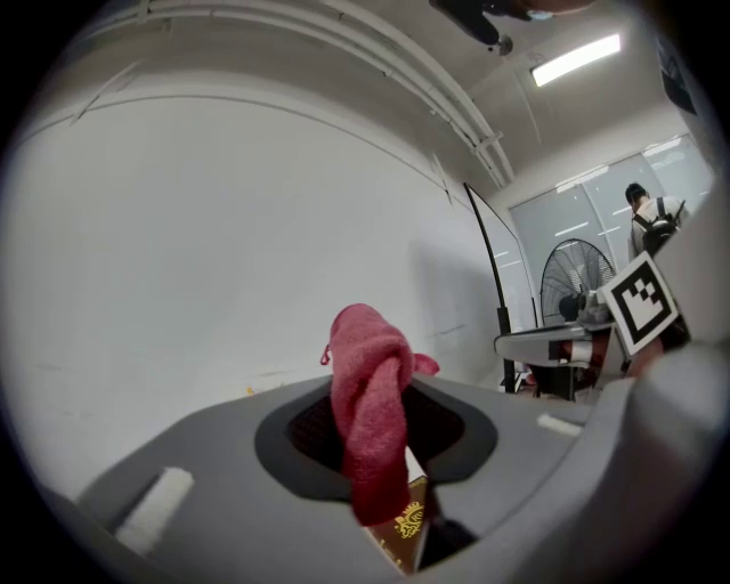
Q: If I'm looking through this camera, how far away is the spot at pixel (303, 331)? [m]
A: 0.42 m
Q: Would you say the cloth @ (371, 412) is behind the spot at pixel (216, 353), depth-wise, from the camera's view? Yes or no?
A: No
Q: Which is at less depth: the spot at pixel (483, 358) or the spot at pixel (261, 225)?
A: The spot at pixel (261, 225)
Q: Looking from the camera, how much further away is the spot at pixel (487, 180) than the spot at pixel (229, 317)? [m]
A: 1.78 m
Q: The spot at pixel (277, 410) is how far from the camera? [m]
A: 0.06 m
